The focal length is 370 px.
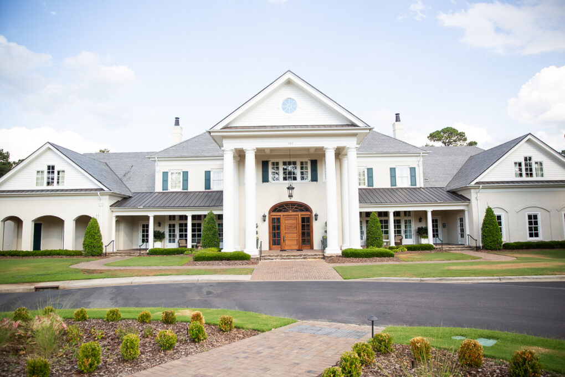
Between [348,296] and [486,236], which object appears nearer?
[348,296]

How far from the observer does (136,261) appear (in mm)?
20906

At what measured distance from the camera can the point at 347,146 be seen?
22328 mm

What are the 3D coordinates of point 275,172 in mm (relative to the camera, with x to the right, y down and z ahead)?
(-476, -1124, 25344)

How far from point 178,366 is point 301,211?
19692 millimetres

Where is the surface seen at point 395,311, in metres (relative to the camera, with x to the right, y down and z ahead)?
(2.80, 3.06, 9.16)

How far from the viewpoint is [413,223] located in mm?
28500

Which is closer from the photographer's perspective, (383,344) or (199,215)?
(383,344)

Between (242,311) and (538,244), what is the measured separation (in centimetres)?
2339

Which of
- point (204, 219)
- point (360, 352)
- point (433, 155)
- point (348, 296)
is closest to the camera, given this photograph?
point (360, 352)

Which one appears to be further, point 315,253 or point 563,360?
point 315,253

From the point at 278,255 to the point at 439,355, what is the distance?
1620 centimetres

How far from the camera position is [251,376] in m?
4.98

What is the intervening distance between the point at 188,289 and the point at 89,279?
5.32 meters

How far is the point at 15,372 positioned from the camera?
5.31 metres

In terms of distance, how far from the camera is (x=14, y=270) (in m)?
17.9

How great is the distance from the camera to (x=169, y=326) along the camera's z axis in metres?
7.46

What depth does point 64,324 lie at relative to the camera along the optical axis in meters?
6.41

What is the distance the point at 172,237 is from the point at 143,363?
77.9 feet

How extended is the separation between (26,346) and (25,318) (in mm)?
1621

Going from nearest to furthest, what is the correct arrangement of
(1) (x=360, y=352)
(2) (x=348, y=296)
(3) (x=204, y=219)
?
(1) (x=360, y=352) < (2) (x=348, y=296) < (3) (x=204, y=219)

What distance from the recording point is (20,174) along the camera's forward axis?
2616 cm

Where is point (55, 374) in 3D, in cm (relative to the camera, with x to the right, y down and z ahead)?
(-322, 264, 524)
